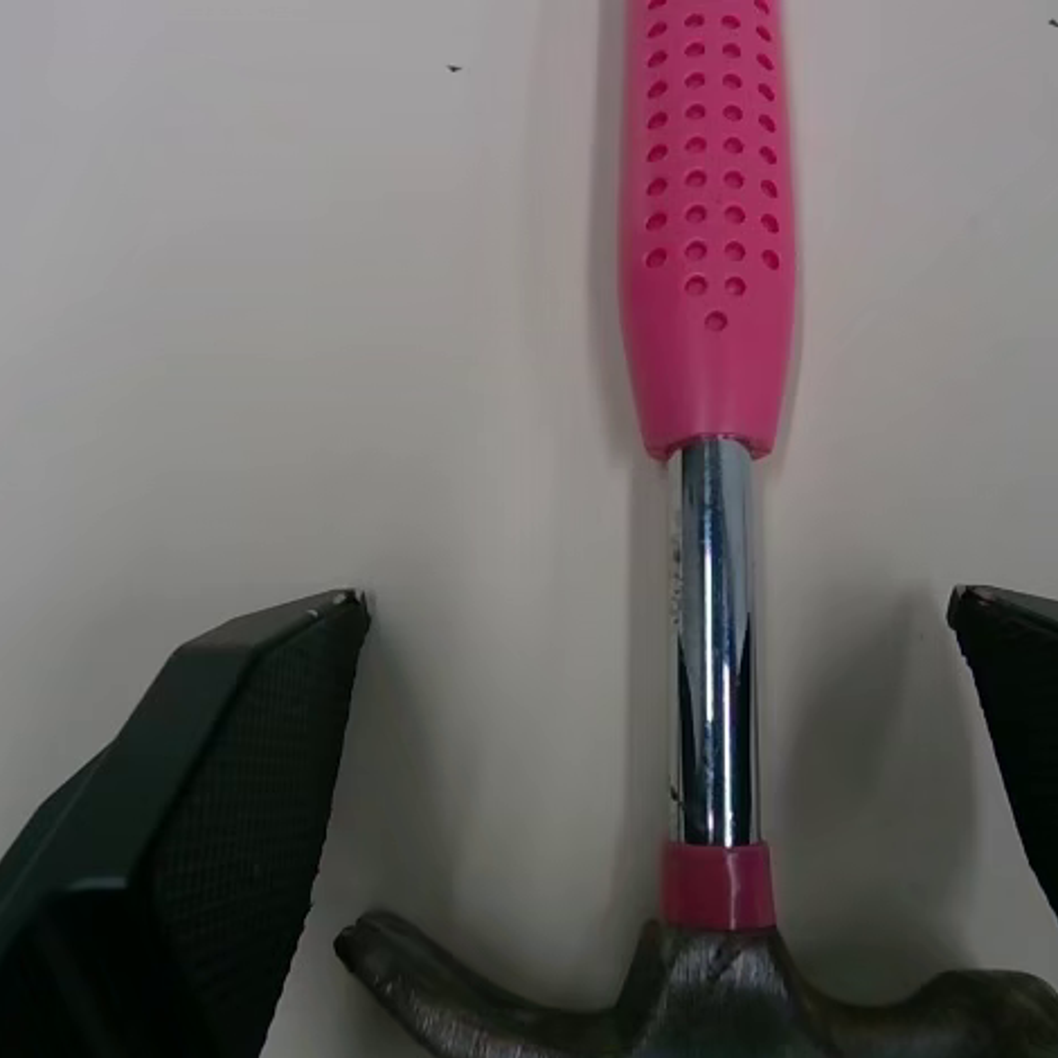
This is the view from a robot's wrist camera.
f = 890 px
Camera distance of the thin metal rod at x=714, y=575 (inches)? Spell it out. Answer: Four inches
